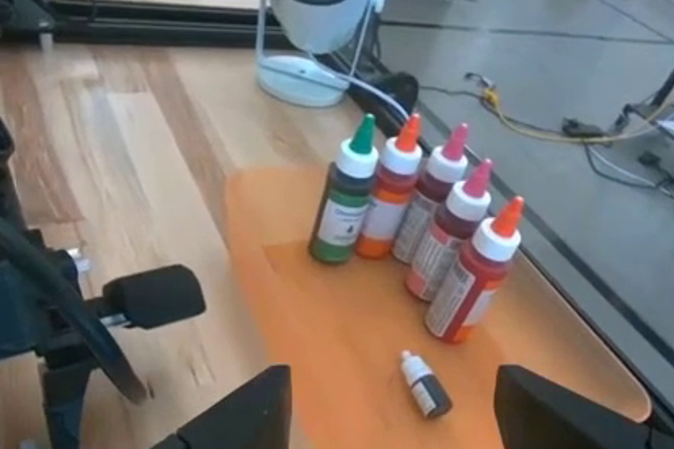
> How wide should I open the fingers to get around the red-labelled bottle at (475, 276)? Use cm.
3.3
